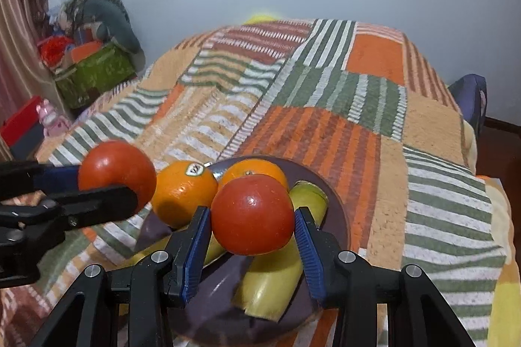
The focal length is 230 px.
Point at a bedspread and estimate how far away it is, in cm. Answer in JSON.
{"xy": [345, 99], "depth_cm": 29.9}
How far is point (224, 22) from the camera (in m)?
1.125
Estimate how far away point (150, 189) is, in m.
0.120
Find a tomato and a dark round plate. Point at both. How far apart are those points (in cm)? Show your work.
Tomato: at (252, 208), depth ≈ 10.4 cm
Dark round plate: at (210, 321), depth ≈ 14.0 cm
Offset in the image plane ≈ 10.4 cm
Depth offset = 14.0 − 10.4 = 3.6 cm
Total distance = √(offset in the image plane² + depth offset²) = √(10.4² + 3.6²) = 11.0 cm
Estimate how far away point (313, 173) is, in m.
0.214
